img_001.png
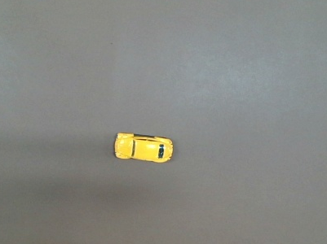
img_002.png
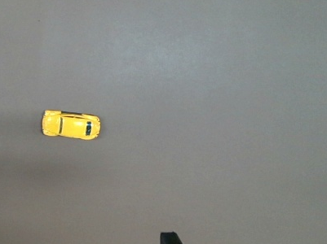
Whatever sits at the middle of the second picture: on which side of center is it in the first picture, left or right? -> right
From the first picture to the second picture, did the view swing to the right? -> yes
